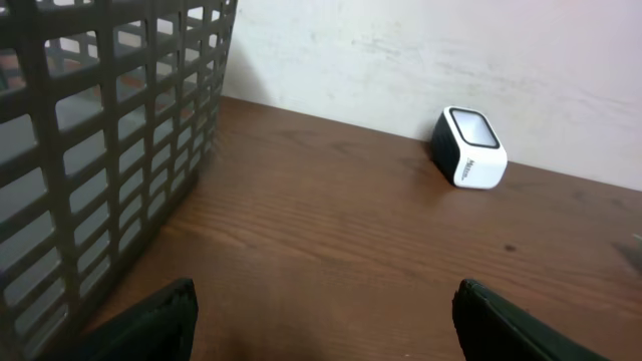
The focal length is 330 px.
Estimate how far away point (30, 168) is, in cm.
12.2
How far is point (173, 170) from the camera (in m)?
0.279
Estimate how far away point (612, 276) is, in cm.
41.1
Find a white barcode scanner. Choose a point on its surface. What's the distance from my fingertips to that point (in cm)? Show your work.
Where the fingertips would meet: pixel (320, 296), depth ≈ 9.5 cm
White barcode scanner: pixel (468, 153), depth ≈ 47.9 cm
Forward = object depth - fingertip depth = 47.9 - 9.5 = 38.4 cm
Right of the fingertips ≈ 21.5 cm
Down from the fingertips ≈ -7.4 cm
Straight-line distance = √(forward² + right² + down²) = √(38.4² + 21.5² + (-7.4)²) = 44.6 cm
